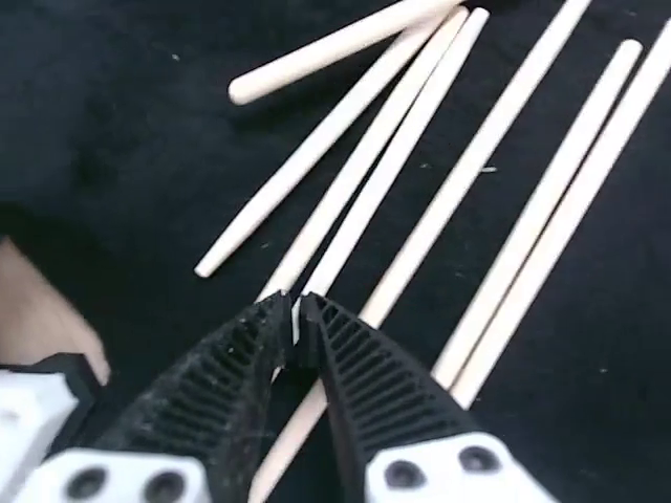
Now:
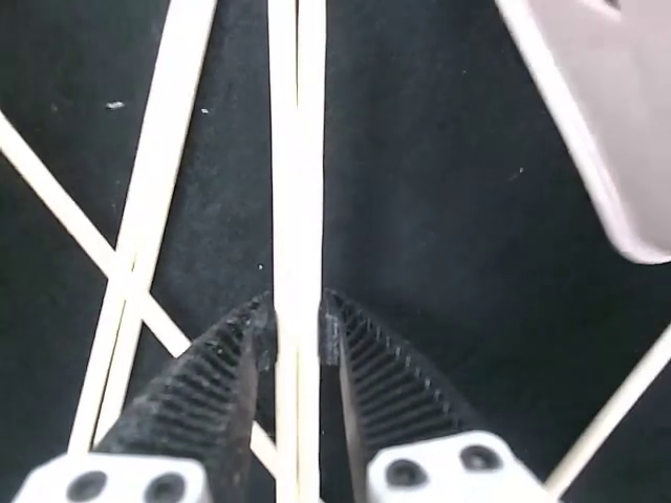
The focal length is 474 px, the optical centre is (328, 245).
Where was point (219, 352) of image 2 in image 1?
on the gripper
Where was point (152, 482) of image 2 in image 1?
on the gripper
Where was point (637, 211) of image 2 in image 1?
out of view
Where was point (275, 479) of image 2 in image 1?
out of view
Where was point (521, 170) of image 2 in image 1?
out of view
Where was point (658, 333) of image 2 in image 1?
out of view
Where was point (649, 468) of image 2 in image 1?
out of view
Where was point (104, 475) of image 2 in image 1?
on the gripper
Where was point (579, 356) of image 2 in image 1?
out of view
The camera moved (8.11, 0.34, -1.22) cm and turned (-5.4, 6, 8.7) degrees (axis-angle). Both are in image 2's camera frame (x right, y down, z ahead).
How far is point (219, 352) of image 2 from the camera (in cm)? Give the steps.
In image 1: it moves with the camera, so can't triangulate
Depth by eye ~ 10.4 cm
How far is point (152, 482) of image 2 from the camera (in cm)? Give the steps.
In image 1: it moves with the camera, so can't triangulate
Depth by eye ~ 7.3 cm
